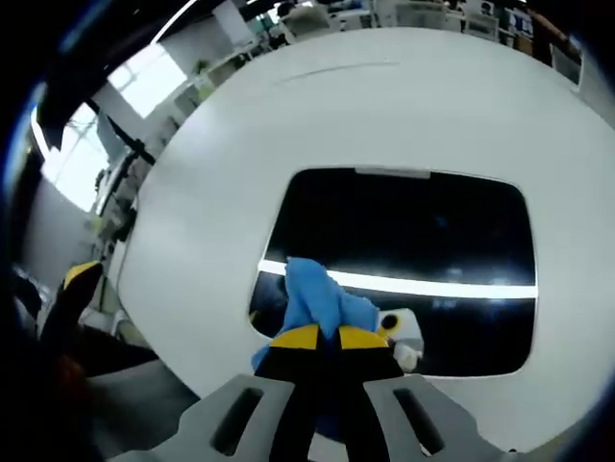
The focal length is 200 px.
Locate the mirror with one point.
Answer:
(404, 260)

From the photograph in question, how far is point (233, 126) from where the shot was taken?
330 mm

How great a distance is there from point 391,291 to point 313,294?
0.174 ft

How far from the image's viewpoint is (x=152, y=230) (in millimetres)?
290

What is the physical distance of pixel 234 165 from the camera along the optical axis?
0.258 metres

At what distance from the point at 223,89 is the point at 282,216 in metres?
0.759

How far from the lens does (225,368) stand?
0.466 ft

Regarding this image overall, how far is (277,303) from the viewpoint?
0.150 m

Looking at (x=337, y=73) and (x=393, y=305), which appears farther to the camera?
(x=337, y=73)

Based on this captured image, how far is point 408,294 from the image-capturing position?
0.121m

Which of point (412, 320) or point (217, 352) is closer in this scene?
point (412, 320)

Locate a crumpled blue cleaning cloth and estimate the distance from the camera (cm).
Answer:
[312, 298], 11.2 cm

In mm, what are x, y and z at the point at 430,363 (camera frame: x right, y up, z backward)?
(71, -81, -96)

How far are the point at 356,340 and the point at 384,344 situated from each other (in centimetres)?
1.4

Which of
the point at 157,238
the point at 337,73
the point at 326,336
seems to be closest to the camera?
the point at 326,336

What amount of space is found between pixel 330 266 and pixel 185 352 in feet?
0.622

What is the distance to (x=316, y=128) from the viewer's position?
0.231m

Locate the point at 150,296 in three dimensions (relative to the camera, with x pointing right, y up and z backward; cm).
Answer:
(-25.8, -9.3, -22.0)

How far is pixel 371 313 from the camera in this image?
10.8cm
